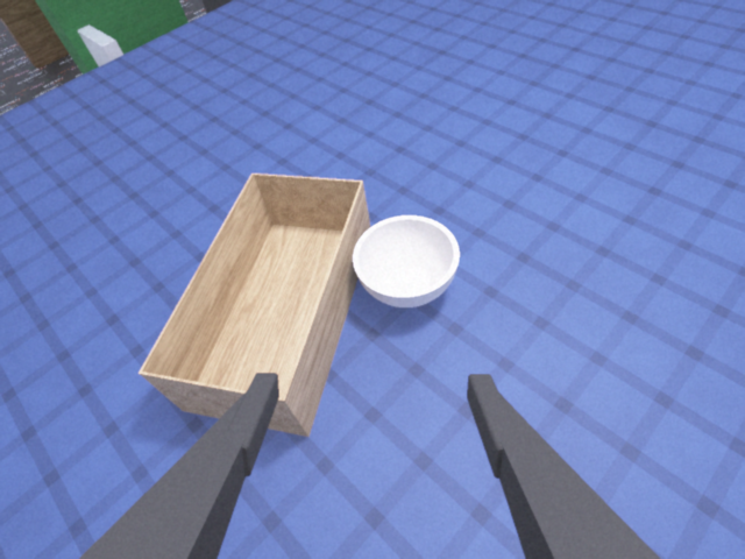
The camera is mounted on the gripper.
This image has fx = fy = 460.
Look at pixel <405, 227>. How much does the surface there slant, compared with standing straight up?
about 10 deg
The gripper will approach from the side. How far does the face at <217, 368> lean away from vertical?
about 90 deg
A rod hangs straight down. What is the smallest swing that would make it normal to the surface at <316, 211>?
about 90 deg
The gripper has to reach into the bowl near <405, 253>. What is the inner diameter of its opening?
about 9 centimetres
